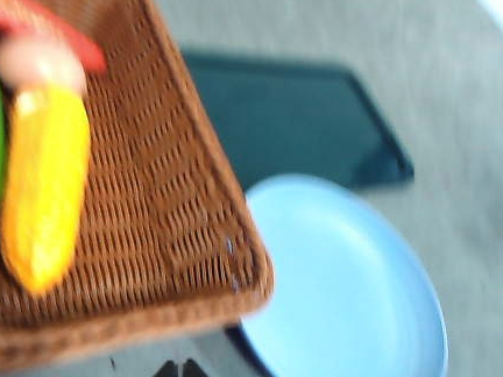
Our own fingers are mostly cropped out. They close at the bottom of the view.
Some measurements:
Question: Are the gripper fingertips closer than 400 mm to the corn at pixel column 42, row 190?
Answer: yes

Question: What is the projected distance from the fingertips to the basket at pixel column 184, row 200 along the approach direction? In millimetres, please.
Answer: 240

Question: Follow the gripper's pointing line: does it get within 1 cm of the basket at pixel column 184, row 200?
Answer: no

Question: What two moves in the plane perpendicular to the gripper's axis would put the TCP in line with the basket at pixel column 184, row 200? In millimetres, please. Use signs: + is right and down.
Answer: [1, 24]

